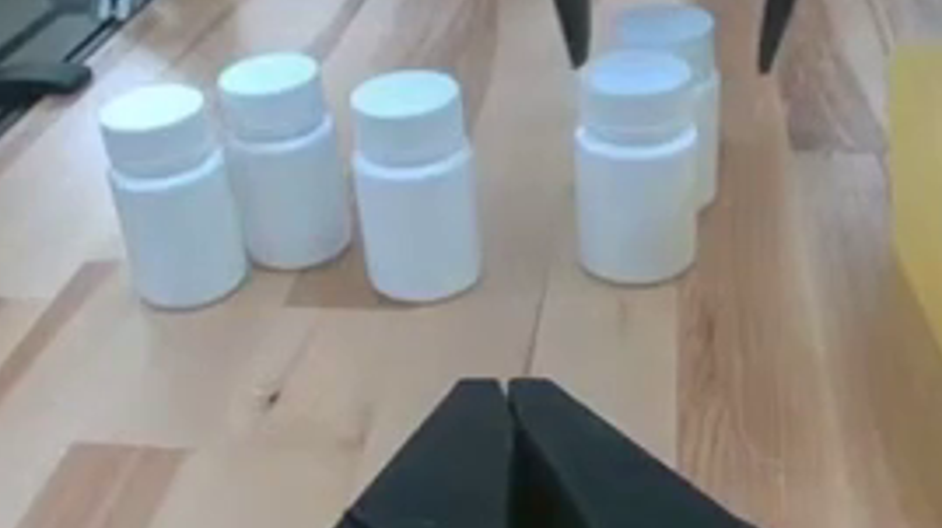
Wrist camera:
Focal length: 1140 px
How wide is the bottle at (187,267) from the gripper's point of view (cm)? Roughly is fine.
4 cm
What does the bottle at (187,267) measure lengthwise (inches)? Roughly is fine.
3 in
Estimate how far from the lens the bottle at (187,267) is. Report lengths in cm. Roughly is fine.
39 cm
